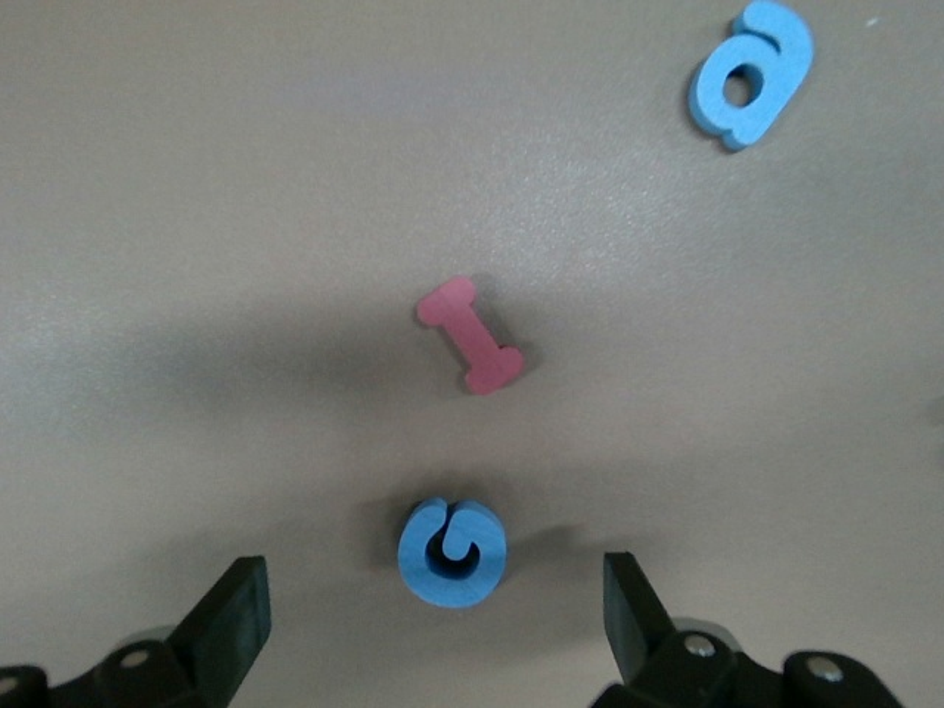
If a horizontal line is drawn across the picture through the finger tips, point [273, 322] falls above it.
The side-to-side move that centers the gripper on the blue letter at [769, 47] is 0.09 meters to the right.
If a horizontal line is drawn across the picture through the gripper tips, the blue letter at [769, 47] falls above it.
